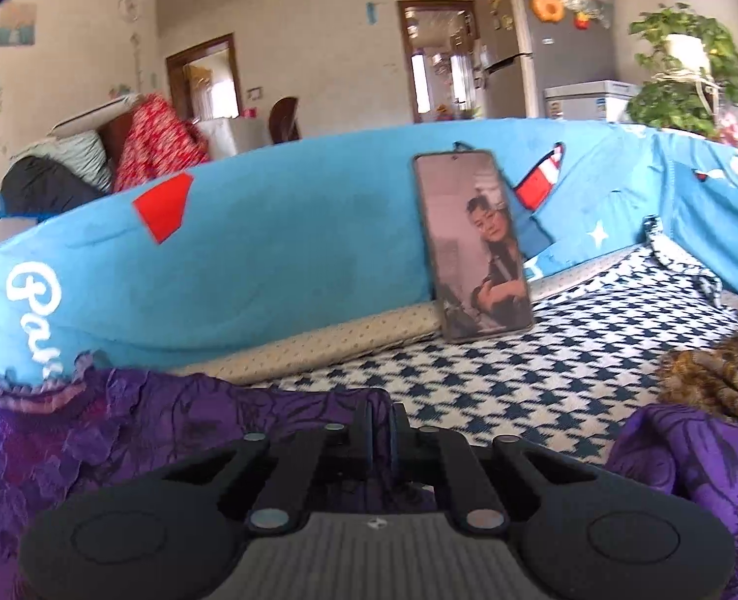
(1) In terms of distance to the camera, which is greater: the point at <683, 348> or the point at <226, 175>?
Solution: point at <226, 175>
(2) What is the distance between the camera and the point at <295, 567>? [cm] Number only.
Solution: 4.2
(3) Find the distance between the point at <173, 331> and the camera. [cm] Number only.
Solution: 28.4
